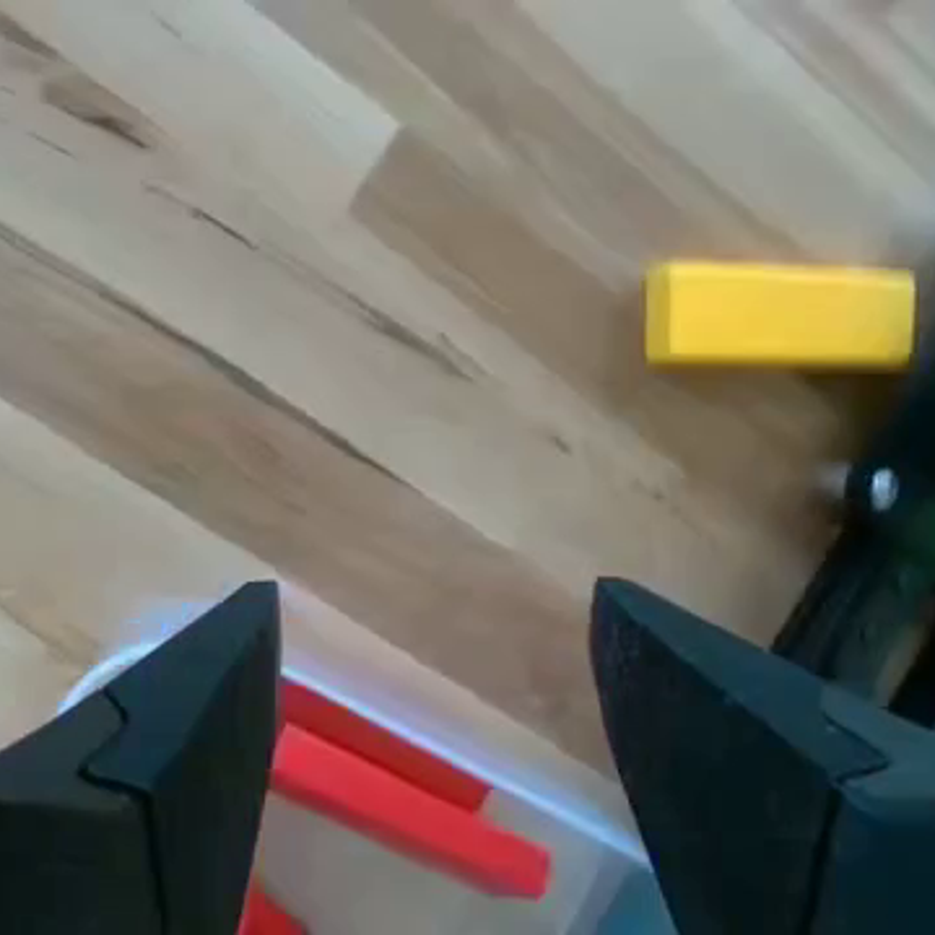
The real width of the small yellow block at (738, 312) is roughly 3.2 centimetres.
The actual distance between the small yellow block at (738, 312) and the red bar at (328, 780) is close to 19.3 centimetres.
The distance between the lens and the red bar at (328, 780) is 25.3 centimetres.
